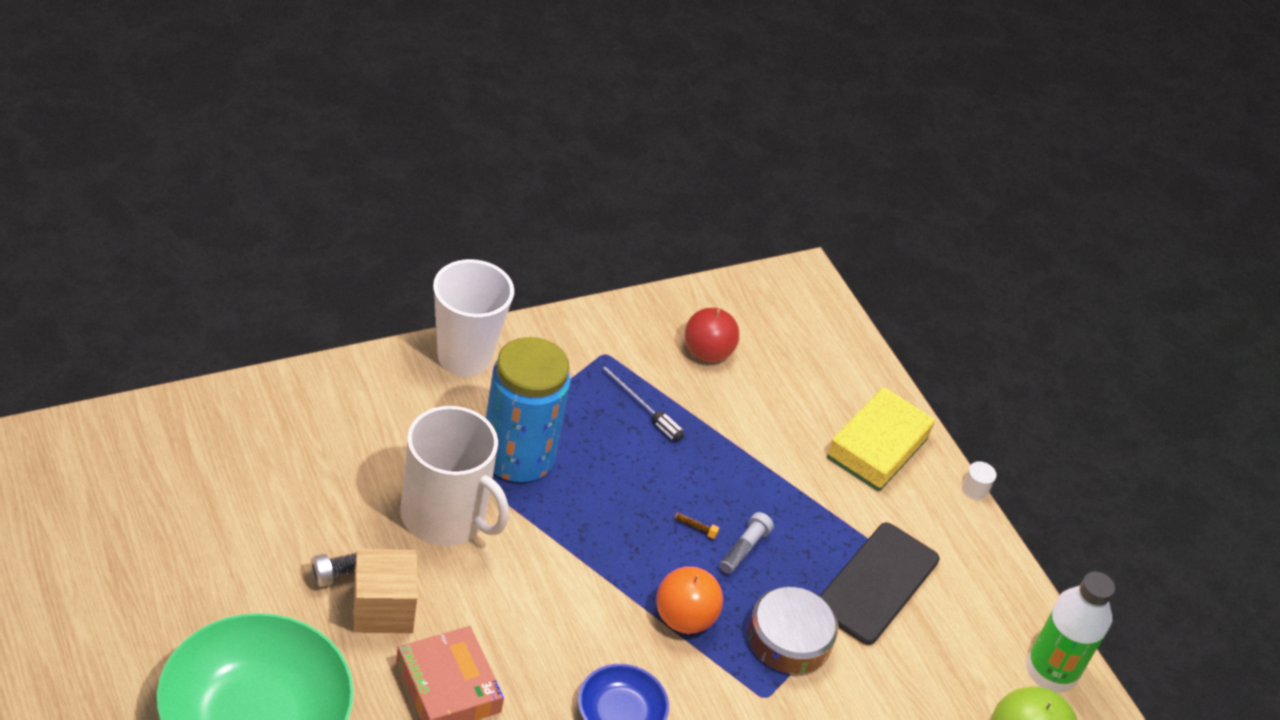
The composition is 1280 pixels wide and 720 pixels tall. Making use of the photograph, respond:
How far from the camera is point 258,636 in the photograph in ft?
5.768

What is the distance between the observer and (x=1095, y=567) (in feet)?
10.080

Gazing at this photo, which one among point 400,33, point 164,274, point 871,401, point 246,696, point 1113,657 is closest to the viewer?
point 246,696

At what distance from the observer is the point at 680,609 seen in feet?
5.981

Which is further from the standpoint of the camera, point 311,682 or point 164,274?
point 164,274

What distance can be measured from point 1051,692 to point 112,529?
0.909 m

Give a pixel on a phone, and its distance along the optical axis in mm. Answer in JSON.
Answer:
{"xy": [879, 582], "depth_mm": 1933}

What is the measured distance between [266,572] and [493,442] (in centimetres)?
25.0

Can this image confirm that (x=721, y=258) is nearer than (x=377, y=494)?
No

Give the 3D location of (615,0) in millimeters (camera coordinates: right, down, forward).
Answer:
(-50, -737, 3914)

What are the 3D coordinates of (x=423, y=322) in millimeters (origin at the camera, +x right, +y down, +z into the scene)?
(-364, -63, 3209)

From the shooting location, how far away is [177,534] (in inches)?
72.75

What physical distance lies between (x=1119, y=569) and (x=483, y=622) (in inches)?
61.07

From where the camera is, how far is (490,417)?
6.274 ft

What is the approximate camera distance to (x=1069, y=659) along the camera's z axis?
184.4 cm

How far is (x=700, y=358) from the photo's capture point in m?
2.101

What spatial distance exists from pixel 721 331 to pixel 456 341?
29.3cm

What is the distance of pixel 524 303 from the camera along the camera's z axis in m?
3.277

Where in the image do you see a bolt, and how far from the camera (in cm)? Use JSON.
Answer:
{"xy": [331, 567], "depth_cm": 182.1}
